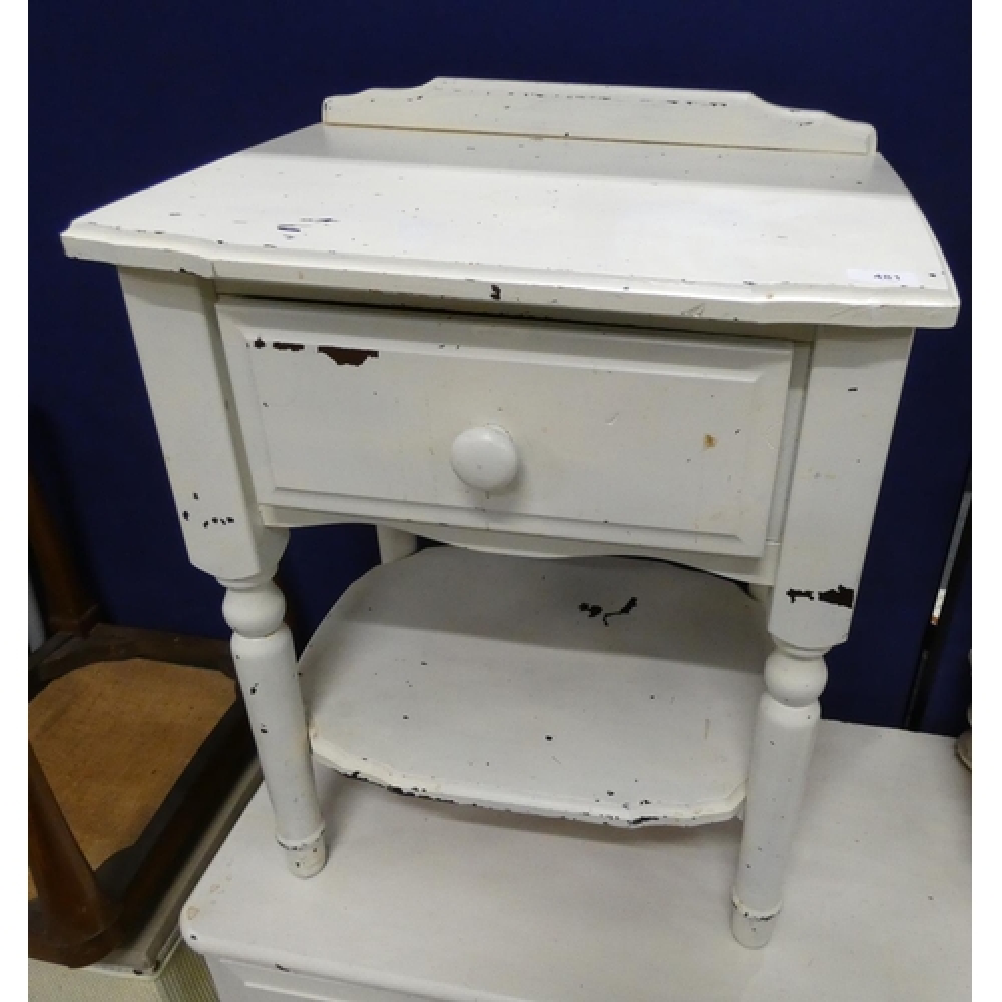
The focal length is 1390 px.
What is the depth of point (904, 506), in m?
1.195
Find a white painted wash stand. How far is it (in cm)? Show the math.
Location: (540, 435)
Opposite edges: (269, 147), (804, 916)
Apparent span = sqrt((804 - 269)^2 + (916 - 147)^2) = 937 px
Actual span: about 59.1 cm
Distance = focal length * actual span / apparent span = 1390 * 59.1 / 937 = 87.7 cm
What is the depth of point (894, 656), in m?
1.288
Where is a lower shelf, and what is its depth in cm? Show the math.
Location: (542, 684)
Opposite edges: (301, 668), (754, 700)
Apparent span = sqrt((754 - 301)^2 + (700 - 668)^2) = 454 px
Actual span: about 35.7 cm
Distance = focal length * actual span / apparent span = 1390 * 35.7 / 454 = 109.3 cm
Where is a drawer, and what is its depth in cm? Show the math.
Location: (512, 425)
Opposite edges: (235, 393), (776, 453)
Apparent span = sqrt((776 - 235)^2 + (453 - 393)^2) = 544 px
Actual span: about 33.0 cm
Distance = focal length * actual span / apparent span = 1390 * 33.0 / 544 = 84.3 cm
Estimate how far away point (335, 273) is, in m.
0.801
